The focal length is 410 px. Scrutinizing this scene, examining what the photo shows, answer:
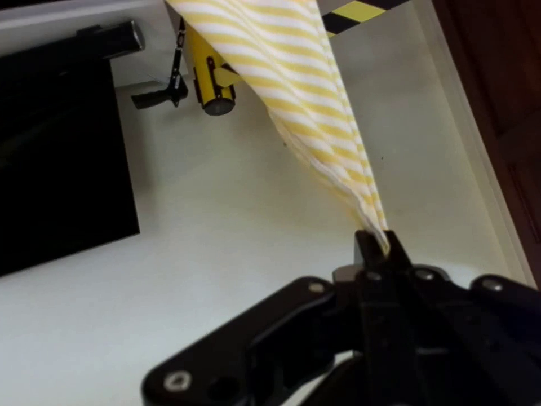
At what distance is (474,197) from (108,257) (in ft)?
4.289

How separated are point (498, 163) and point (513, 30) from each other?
0.457 meters

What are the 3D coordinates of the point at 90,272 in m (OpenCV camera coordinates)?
(-0.508, 0.198, 1.217)

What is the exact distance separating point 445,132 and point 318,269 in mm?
798

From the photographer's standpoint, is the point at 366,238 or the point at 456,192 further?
the point at 456,192

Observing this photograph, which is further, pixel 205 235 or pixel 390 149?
pixel 390 149

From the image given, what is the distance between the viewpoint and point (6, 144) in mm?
1093

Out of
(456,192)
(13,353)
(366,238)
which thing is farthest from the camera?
(456,192)

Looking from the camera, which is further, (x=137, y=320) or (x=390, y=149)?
(x=390, y=149)

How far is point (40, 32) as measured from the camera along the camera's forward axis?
1022mm

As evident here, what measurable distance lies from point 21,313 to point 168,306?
0.382 m

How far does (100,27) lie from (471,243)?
4.543 ft

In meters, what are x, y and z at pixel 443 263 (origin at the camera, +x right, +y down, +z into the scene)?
(0.633, 0.222, 1.465)

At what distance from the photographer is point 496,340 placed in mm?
87

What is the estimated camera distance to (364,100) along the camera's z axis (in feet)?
5.408

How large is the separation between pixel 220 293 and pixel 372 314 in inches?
46.48

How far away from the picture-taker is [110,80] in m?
1.127

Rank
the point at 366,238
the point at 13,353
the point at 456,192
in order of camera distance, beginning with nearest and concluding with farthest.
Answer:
1. the point at 366,238
2. the point at 13,353
3. the point at 456,192

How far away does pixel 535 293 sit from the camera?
0.363 feet

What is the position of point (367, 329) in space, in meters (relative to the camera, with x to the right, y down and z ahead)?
(0.022, 0.029, 0.094)

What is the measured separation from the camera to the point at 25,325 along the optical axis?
1.177 m

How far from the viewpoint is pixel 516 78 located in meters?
1.307

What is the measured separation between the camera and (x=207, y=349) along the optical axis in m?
0.096
